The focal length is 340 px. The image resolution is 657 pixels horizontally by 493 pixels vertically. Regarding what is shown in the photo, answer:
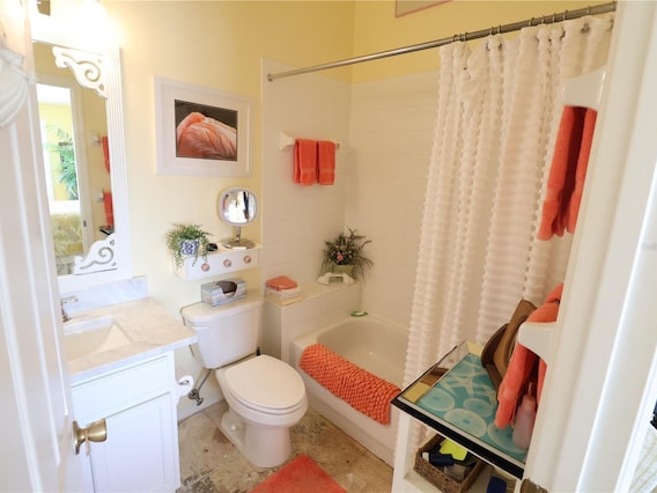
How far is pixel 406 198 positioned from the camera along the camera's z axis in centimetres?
243

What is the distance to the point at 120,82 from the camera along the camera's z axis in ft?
4.95

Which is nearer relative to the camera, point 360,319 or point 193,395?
point 193,395

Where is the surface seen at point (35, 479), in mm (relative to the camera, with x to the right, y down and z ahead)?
(-377, 300, 423)

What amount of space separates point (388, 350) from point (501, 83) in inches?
74.3

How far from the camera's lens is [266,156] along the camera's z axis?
6.98ft

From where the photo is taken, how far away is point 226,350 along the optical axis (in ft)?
6.27

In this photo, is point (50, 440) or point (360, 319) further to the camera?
point (360, 319)

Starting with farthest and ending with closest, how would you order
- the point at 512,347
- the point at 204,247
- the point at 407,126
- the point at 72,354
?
the point at 407,126
the point at 204,247
the point at 72,354
the point at 512,347

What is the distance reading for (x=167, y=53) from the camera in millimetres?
1629

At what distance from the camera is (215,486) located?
1650mm

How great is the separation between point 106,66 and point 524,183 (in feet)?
5.97

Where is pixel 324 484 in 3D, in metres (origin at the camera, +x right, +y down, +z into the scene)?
(-0.02, 1.18, 1.70)

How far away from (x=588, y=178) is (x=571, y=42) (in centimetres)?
114

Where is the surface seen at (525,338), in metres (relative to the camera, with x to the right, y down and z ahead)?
(0.39, 0.18, 0.71)

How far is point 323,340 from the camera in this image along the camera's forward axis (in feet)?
7.86

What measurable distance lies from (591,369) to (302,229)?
2.09m

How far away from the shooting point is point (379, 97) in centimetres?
247

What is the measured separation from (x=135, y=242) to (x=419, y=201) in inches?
69.2

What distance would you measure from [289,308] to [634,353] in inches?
75.0

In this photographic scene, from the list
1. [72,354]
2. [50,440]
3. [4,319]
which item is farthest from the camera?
[72,354]

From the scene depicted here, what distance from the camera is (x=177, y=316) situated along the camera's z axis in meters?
1.88

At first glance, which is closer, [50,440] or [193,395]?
[50,440]
